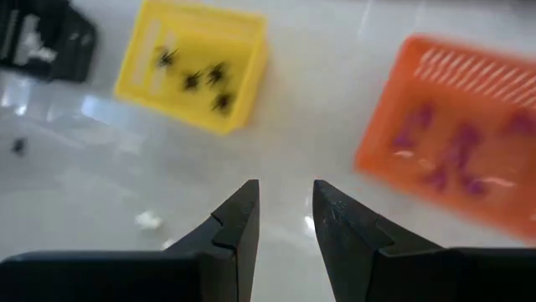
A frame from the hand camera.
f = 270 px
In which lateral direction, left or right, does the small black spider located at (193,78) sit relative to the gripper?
Left
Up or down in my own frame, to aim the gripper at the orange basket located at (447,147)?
Down
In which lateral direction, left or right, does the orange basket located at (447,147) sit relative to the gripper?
Right
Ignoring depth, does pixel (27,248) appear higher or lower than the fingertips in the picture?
Lower
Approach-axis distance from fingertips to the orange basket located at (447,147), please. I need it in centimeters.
12.7 cm
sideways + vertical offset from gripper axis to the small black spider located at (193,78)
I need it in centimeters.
Left by 9.9 cm, up by 2.1 cm
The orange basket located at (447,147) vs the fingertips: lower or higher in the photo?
Higher
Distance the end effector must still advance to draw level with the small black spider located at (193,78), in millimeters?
239 mm
